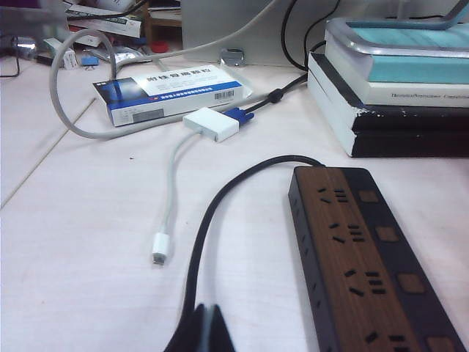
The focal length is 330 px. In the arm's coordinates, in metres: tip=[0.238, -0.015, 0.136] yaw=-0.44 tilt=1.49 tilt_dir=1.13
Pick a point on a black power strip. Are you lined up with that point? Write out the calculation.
Black power strip: pixel (366, 265)
Where the gripper would land if lowered vertically: below the picture
Gap right in the picture ≈ 0.094 m
Gap up in the picture ≈ 0.095 m
Picture right, in the arm's axes = (cos(yaw), sin(yaw)) = (cos(-0.44), sin(-0.44)) = (0.905, -0.426)
Picture up, in the arm's axes = (-sin(yaw), cos(yaw)) = (0.426, 0.905)
Move = gap right × picture right + gap up × picture up = 0.094 × (0.905, -0.426) + 0.095 × (0.426, 0.905) = (0.126, 0.046) m
New position = tip + move = (0.238, -0.015) + (0.126, 0.046) = (0.364, 0.031) m
Length of the move = √(0.126² + 0.046²) = 0.134 m
Lined up (within 0.02 m)? 0.134 ≥ 0.02, so no
